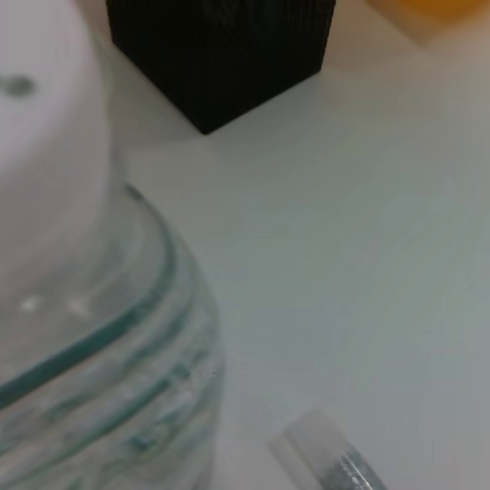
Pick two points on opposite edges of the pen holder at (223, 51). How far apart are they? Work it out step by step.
Real span ≈ 8.4 cm
Edges: (138, 67), (321, 67)
Span in pixels = 321 - 138 = 183 px
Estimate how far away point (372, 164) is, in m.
0.279
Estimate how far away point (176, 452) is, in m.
0.207
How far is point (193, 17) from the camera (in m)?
0.222
